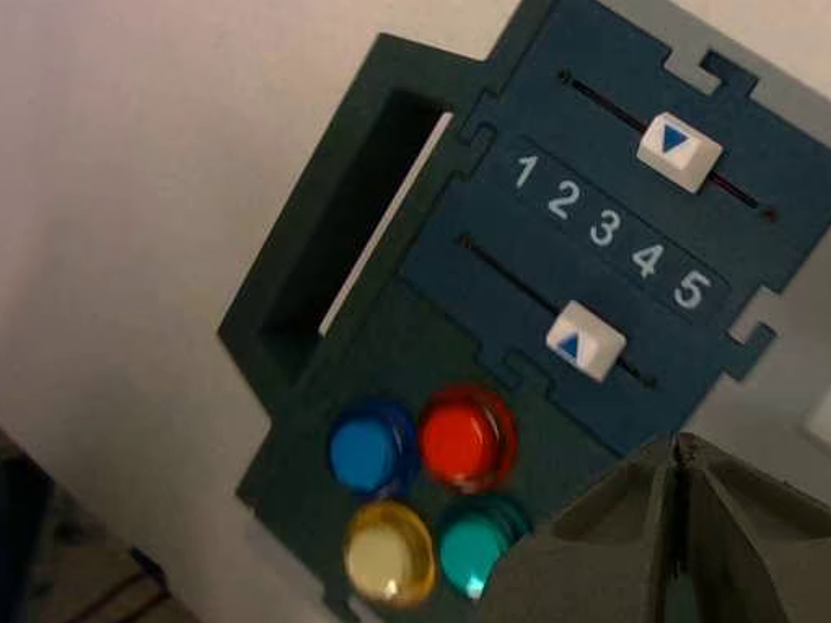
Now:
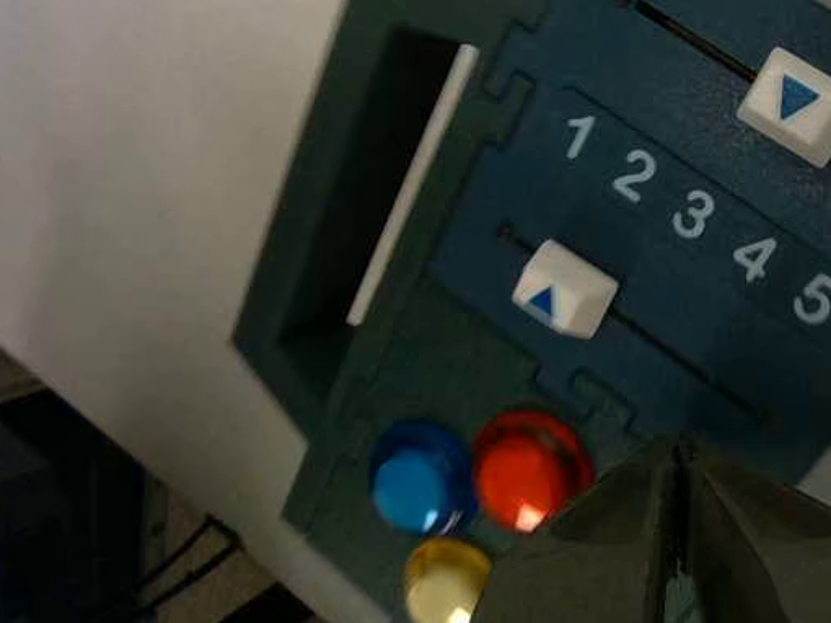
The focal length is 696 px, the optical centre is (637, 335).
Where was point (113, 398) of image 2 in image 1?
[58, 431]
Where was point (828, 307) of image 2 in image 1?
[699, 295]
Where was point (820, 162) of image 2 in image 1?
[692, 188]
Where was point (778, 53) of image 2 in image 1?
[663, 114]
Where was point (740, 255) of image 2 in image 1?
[637, 257]
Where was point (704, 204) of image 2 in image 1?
[613, 220]
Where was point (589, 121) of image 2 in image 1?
[533, 160]
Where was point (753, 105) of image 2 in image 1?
[645, 143]
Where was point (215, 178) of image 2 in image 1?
[204, 227]
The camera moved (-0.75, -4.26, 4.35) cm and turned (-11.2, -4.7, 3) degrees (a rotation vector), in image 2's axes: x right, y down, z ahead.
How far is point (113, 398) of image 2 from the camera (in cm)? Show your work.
Same point in image 1: (58, 431)
Lens distortion: small
Without the rotation = (58, 431) rotated by (11.2, 4.7, -3) degrees = (156, 319)
Disparity in y = 319 - 398 = -79 px
Pixels from centre = 319 - 335 = -16 px
Depth = (focal length * move down - pixels from centre * move ahead) / disparity = (696 * (-4.26) - (-16) * 4.35) / (-79) = (-2964.96 - (-69.6)) / (-79) = -2895.36 / (-79) = 36.7 cm
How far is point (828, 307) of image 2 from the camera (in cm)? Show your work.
Same point in image 1: (699, 295)
Lens distortion: small
Without the rotation = (699, 295) rotated by (11.2, 4.7, -3) degrees = (754, 149)
Disparity in y = 149 - 307 = -158 px
Pixels from centre = 149 - 335 = -186 px
Depth = (focal length * move down - pixels from centre * move ahead) / disparity = (696 * (-4.26) - (-186) * 4.35) / (-158) = (-2964.96 - (-809.1)) / (-158) = -2155.86 / (-158) = 13.6 cm
